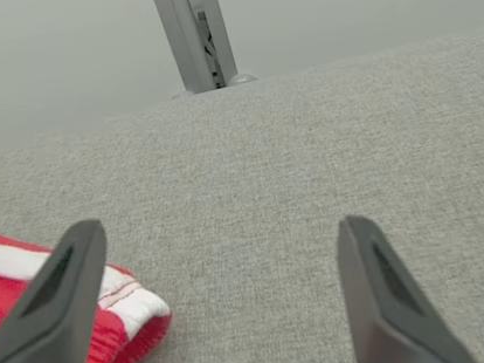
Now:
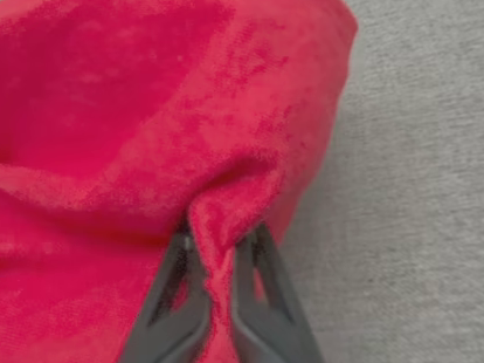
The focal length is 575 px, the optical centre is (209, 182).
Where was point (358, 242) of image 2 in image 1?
out of view
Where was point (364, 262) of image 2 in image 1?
out of view
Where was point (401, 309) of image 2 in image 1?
out of view
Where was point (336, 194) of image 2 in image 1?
out of view
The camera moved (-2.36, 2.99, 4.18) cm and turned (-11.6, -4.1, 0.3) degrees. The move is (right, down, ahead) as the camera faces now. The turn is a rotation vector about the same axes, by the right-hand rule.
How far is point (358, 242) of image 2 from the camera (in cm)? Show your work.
In image 1: out of view, so can't triangulate
Depth by eye: about 13.6 cm
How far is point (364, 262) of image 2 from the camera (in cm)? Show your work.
In image 1: out of view, so can't triangulate
Depth by eye: about 13.1 cm
